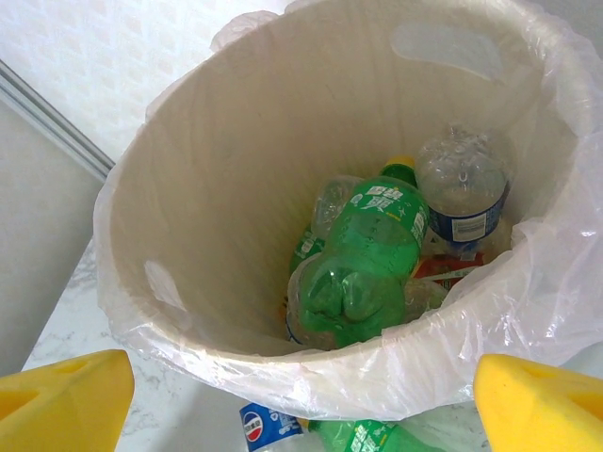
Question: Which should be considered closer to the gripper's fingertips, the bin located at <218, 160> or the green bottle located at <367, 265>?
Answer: the green bottle

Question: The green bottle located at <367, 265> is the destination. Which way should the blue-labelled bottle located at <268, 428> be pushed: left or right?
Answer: right

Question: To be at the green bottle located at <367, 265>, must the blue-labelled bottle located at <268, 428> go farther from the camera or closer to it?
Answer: closer

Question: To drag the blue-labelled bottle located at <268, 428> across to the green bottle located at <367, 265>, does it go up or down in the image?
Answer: up

